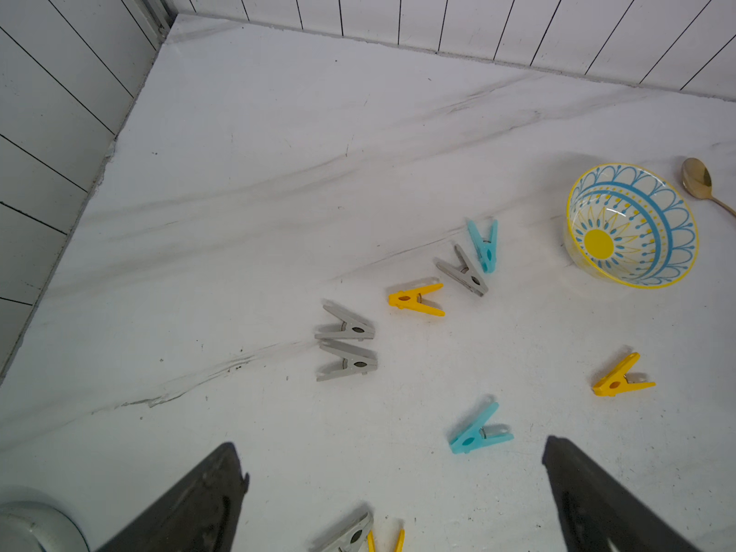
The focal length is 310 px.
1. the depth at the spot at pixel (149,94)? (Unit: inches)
15.2
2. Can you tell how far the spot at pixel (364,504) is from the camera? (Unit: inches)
10.2
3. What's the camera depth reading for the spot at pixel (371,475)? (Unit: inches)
10.4
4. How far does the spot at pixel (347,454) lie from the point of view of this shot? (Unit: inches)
10.6
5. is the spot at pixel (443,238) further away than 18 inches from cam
no
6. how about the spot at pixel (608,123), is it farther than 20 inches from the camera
no
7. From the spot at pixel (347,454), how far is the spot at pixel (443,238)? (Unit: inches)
8.5
